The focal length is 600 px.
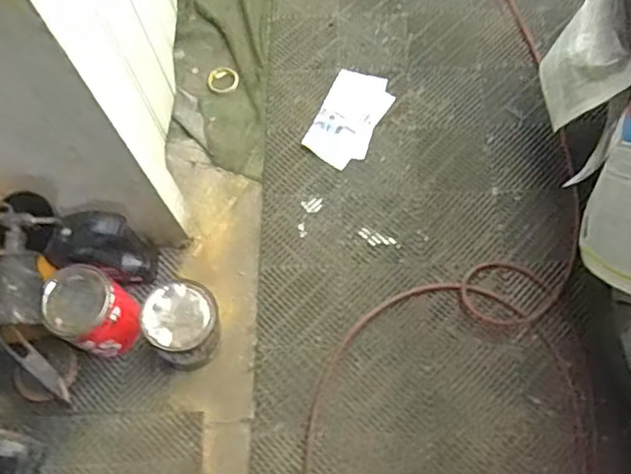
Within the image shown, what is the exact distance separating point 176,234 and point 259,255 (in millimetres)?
212

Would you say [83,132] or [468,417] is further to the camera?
[468,417]

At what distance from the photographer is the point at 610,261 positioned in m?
1.17

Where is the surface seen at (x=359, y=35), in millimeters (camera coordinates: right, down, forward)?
(130, -590, 1773)

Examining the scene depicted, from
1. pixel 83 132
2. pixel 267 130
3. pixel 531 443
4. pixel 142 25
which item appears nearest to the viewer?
pixel 83 132

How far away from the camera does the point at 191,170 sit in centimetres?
164.7

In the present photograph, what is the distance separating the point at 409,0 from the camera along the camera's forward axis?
1.82m

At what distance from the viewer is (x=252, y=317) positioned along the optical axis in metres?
1.48

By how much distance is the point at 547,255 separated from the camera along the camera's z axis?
4.855 feet

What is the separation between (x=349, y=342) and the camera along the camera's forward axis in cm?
141.6

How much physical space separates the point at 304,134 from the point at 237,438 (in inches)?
31.49

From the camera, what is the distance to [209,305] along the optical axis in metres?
1.30

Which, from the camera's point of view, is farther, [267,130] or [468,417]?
[267,130]

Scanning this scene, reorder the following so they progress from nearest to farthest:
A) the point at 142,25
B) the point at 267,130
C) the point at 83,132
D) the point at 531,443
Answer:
the point at 83,132
the point at 531,443
the point at 142,25
the point at 267,130

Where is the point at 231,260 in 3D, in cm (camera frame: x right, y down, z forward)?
(-21.4, 5.9, 154.7)

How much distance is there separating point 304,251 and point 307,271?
5.4 centimetres

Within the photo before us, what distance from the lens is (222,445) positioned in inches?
53.76

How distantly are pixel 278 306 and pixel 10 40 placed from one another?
84.1 cm

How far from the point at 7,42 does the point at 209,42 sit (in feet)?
3.24

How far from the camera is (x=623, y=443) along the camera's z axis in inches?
48.73

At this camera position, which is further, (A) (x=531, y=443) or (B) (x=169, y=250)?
(B) (x=169, y=250)

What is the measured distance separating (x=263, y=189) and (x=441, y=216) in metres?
0.47

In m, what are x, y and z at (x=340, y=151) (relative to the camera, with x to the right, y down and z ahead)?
(0.066, -0.228, 1.615)
